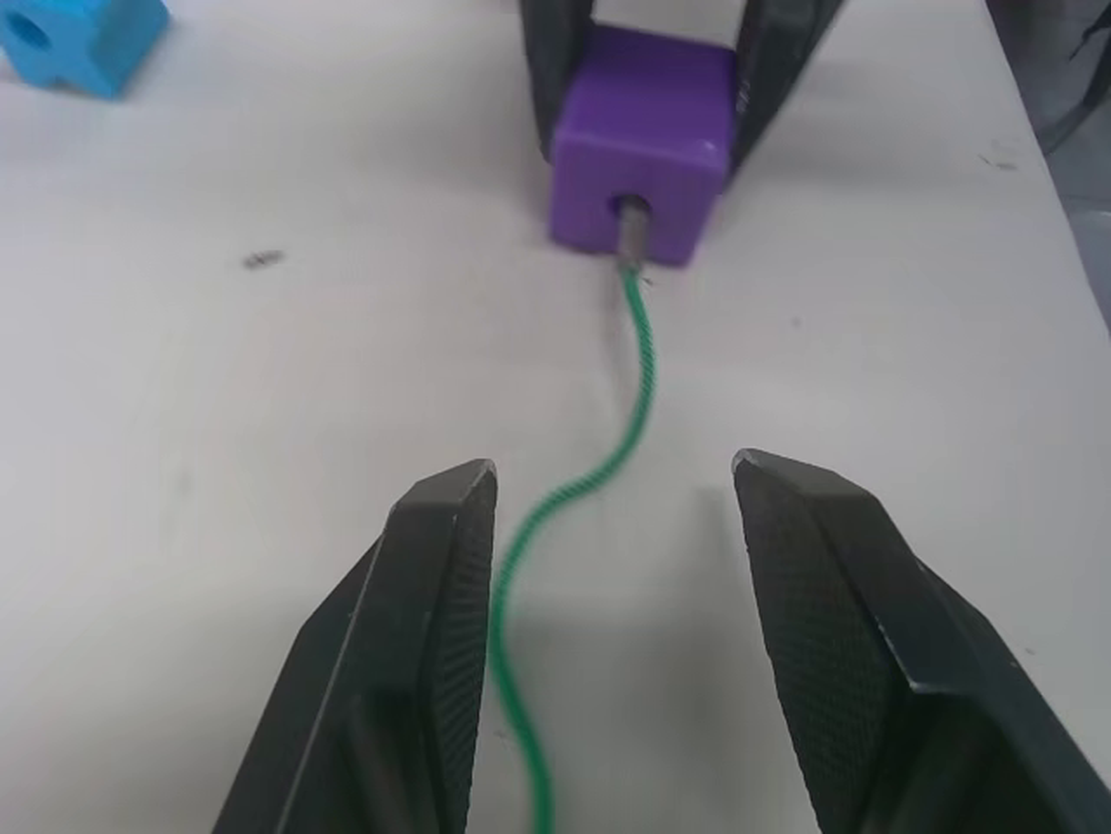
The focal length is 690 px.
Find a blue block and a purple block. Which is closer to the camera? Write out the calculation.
Blue block: pixel (87, 44), depth ≈ 13.9 cm
Purple block: pixel (646, 122), depth ≈ 11.6 cm
Depths: 11.6 < 13.9
Closer to the camera: purple block
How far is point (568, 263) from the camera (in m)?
0.14
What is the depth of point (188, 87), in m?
0.15
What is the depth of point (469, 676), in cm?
7.3
